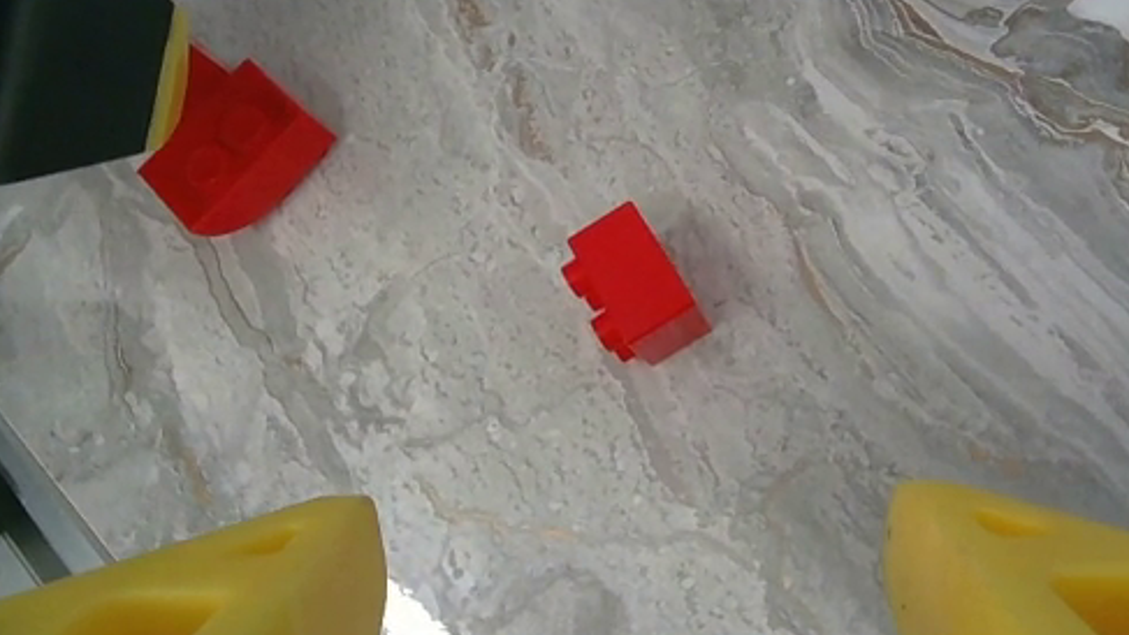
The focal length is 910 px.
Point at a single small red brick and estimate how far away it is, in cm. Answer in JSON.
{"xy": [636, 283], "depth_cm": 21.7}
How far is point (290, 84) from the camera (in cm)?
29.9
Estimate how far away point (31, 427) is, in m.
0.276
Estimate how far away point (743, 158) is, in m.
0.255
